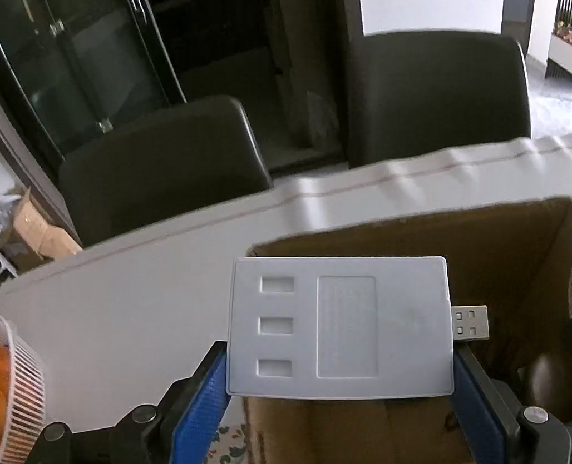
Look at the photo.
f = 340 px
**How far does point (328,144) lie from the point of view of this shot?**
approx. 165.0 centimeters

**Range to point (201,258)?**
approx. 42.7 centimeters

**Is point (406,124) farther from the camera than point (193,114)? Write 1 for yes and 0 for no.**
1

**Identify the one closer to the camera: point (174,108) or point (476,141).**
point (174,108)

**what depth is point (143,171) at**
approx. 50.0 centimeters

